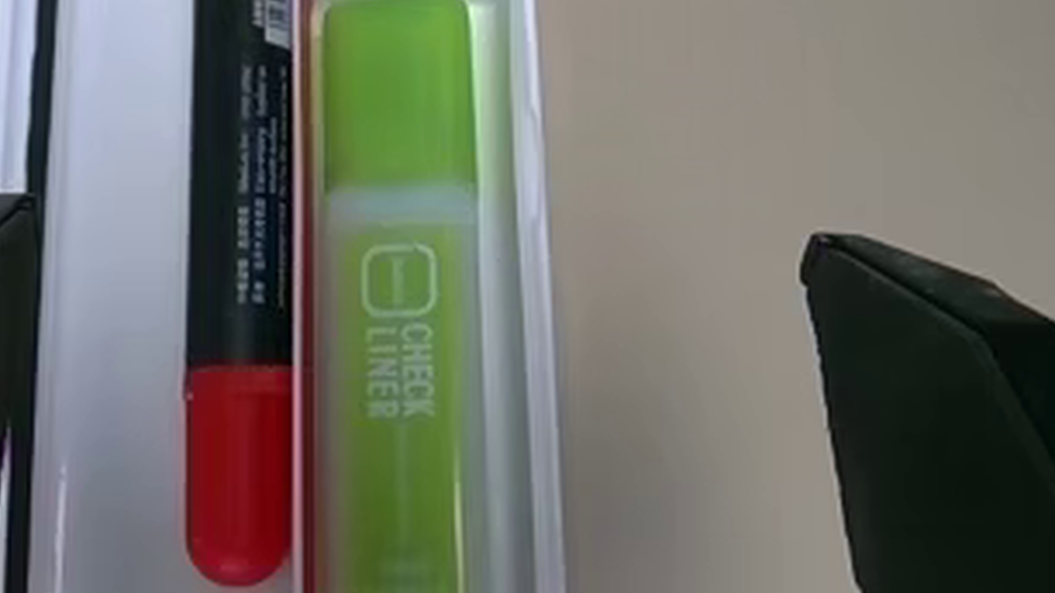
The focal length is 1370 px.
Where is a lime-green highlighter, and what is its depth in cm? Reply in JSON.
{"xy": [394, 267], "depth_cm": 21.4}
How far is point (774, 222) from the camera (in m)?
0.22
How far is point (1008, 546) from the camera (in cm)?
8.4
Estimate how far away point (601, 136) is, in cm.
22.9
